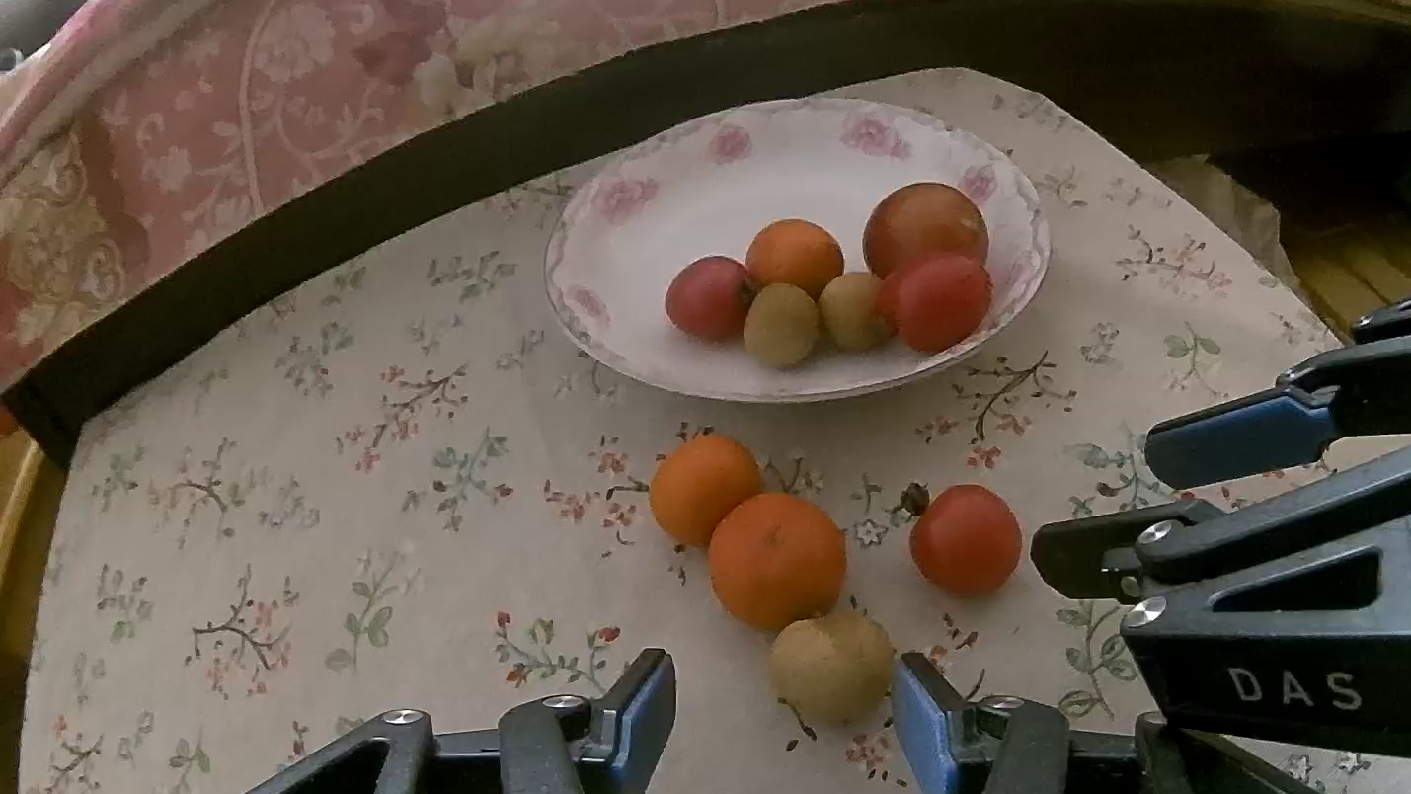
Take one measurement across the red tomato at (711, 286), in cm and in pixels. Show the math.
True size ≈ 2.9 cm
Edges: (696, 337), (721, 255)
Apparent size = sqrt((721 - 696)^2 + (337 - 255)^2) = 86 px
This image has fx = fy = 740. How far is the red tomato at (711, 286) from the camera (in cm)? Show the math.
Depth = focal length * true size / apparent size = 740 * 2.9 / 86 = 25.0 cm
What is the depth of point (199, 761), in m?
0.178
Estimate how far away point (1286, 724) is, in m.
0.076
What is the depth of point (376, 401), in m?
0.264
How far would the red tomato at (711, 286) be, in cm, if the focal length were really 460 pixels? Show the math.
Depth = focal length * true size / apparent size = 460 * 2.9 / 86 = 15.5 cm
